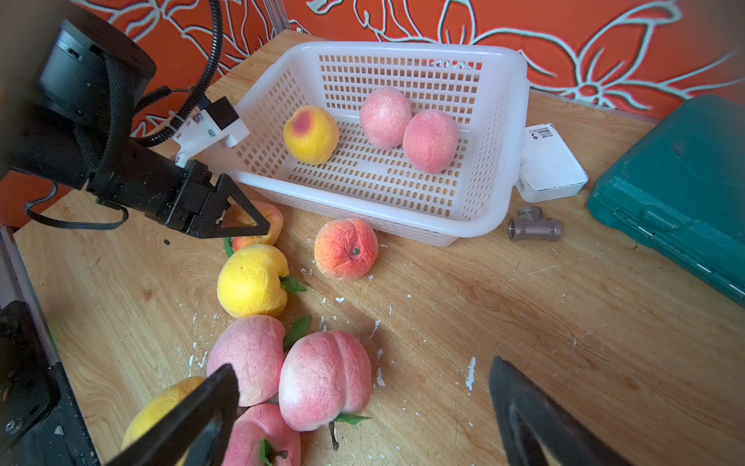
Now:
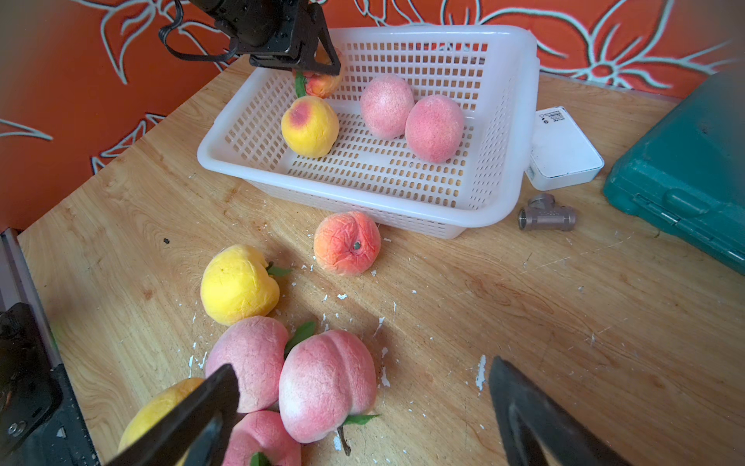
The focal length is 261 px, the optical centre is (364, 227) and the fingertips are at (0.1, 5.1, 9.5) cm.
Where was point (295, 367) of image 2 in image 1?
[297, 358]
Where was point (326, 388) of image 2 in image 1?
[323, 383]
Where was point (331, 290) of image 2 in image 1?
[329, 293]
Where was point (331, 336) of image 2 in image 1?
[334, 334]
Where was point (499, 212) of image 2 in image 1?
[490, 223]
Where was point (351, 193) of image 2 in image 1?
[350, 201]
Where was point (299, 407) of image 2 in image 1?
[296, 395]
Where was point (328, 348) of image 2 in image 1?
[330, 345]
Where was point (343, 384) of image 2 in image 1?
[340, 382]
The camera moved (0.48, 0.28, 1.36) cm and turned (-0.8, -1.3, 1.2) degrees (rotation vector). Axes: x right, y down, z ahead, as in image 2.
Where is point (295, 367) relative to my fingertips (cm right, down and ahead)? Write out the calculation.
In image 1: (297, 358)
Lens distortion: small, but non-square pixels can throw off triangulation
Depth ~ 20.2 cm
Right of the camera ~ -5.4 cm
Down from the camera ~ 10.1 cm
From the fingertips = (right, down, depth) - fingertips = (-5.4, 10.1, 20.2) - (0.1, 5.1, 9.5) = (-5.5, 5.0, 10.7) cm
Is that point where the fingertips would close? no
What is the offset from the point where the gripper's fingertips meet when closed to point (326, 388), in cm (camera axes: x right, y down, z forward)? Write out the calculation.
In image 1: (323, 383)
Lens distortion: small, but non-square pixels can throw off triangulation
Depth ~ 19.1 cm
Right of the camera ~ -2.8 cm
Down from the camera ~ 11.0 cm
From the fingertips = (right, down, depth) - fingertips = (-2.8, 11.0, 19.1) - (0.1, 5.1, 9.5) = (-2.9, 5.9, 9.6) cm
Is that point where the fingertips would close? no
